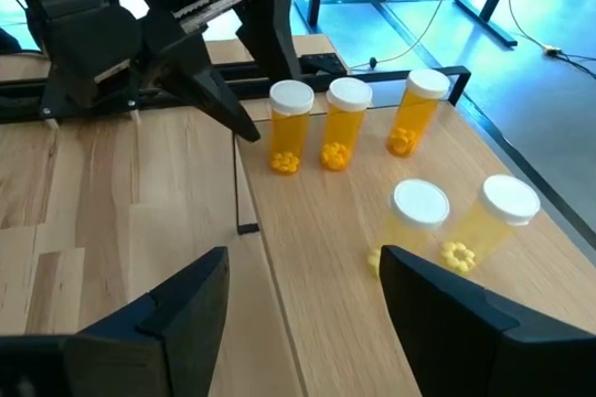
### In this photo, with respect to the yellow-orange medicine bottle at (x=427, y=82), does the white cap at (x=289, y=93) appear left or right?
Left.

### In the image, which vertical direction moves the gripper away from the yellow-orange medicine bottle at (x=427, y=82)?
Down.

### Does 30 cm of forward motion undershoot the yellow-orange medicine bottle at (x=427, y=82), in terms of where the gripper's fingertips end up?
Nope.

